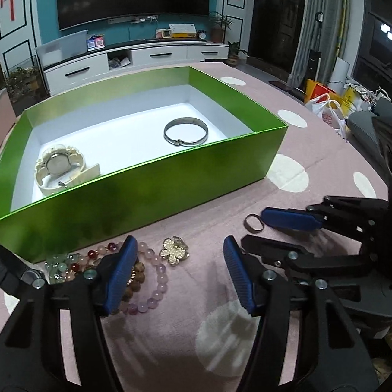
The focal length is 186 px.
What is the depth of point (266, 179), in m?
0.20
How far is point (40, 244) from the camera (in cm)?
11.4
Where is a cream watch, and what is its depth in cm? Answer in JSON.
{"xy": [60, 168], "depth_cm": 18.5}
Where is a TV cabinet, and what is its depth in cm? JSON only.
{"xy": [134, 57], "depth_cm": 139.8}
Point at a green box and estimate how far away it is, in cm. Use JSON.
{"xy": [149, 193], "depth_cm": 13.0}
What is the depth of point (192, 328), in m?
0.11
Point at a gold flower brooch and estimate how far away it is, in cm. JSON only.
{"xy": [174, 251], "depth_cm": 14.2}
